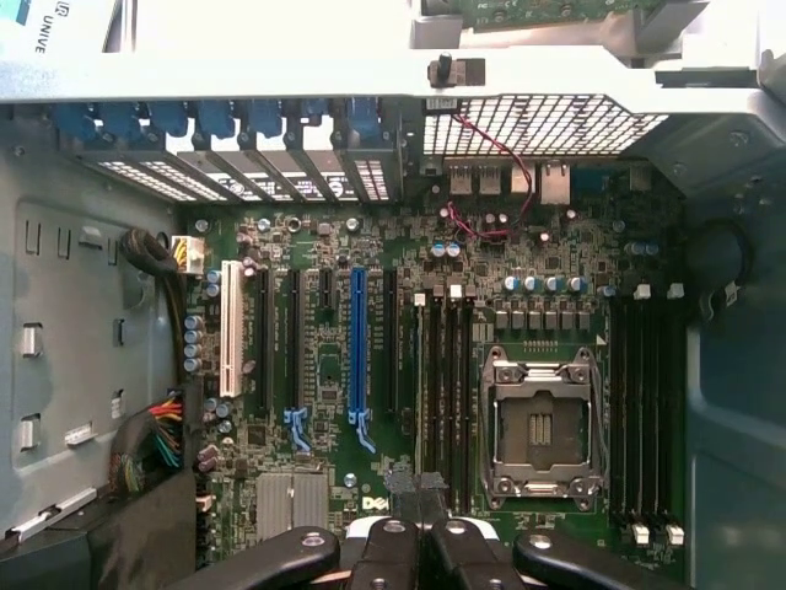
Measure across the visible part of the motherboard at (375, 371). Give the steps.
Physical span ≈ 31.8 cm
Edges: (189, 371), (683, 371)
Span in pixels = 683 - 189 = 494 px
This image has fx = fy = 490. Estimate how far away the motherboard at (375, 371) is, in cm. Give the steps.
Distance from the camera = focal length * physical span / span in pixels = 490 * 31.8 / 494 = 31.5 cm
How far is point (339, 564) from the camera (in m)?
0.087
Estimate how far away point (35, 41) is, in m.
0.310
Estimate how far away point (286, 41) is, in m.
0.333
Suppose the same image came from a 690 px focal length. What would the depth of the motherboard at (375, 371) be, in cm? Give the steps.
Distance from the camera = focal length * physical span / span in pixels = 690 * 31.8 / 494 = 44.4 cm
